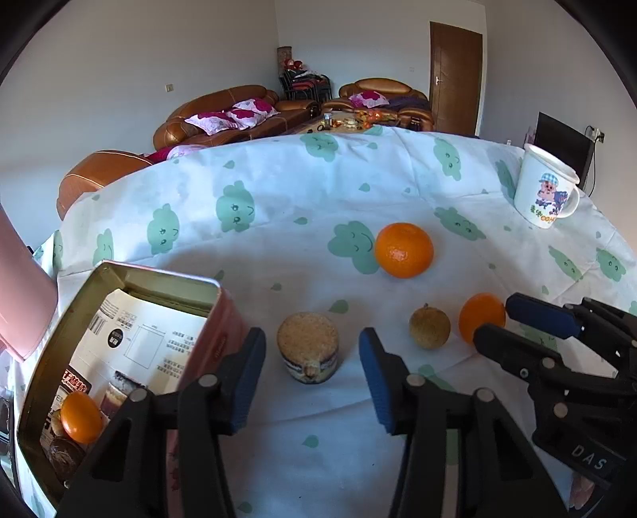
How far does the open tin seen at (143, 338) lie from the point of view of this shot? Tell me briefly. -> Close to 154 mm.
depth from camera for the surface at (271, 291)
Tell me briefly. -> Close to 182 mm.
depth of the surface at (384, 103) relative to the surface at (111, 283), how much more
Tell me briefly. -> 2390 mm more distance.
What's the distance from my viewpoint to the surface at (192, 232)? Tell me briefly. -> About 240 mm from the camera.
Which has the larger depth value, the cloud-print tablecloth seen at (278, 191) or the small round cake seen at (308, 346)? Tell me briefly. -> The cloud-print tablecloth.
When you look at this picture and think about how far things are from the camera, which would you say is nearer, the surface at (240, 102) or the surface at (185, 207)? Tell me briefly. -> The surface at (185, 207), it seems.
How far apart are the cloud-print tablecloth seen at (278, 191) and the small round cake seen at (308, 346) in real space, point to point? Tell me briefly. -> Around 189 mm, point to point.
